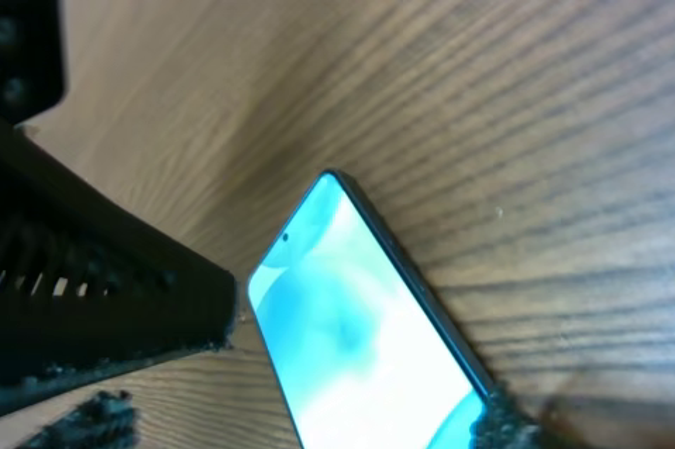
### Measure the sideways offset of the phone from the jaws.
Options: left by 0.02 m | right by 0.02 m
right by 0.02 m

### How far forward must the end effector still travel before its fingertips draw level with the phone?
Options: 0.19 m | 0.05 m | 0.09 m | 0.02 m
0.05 m

